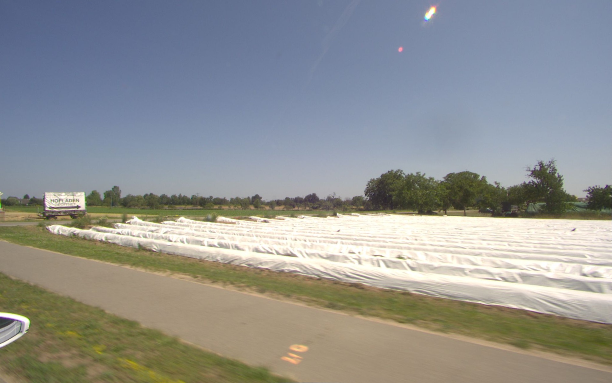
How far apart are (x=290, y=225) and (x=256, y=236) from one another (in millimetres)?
8702

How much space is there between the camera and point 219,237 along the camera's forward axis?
18095 mm

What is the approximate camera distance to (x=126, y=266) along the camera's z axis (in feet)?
29.6

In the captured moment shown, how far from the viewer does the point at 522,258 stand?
11730 millimetres

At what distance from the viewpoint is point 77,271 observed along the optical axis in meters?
8.01

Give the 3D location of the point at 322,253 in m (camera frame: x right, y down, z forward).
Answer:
(0.58, 2.00, 11.57)

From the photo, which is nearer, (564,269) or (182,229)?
(564,269)

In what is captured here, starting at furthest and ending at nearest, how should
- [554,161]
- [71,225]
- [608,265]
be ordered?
1. [554,161]
2. [71,225]
3. [608,265]

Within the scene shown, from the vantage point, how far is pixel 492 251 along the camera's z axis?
40.9 ft

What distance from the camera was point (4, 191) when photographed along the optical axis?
3072 centimetres

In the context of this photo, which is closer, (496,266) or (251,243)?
(496,266)

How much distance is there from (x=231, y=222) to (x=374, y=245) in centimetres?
1745

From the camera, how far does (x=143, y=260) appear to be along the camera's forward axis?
9872 millimetres

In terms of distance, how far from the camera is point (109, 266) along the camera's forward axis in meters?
8.94

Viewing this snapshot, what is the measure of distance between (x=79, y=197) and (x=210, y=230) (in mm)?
23228

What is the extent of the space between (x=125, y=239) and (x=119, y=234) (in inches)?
50.1

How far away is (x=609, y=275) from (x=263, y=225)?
71.9ft

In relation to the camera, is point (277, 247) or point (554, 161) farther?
point (554, 161)

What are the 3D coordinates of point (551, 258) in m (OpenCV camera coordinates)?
(8.85, 2.11, 11.28)

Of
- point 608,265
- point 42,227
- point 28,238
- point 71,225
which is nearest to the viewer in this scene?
point 608,265

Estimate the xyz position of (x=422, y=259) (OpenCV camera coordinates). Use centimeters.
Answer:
(436, 224, 1172)

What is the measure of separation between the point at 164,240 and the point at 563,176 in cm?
6292

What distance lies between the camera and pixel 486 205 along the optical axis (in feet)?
192
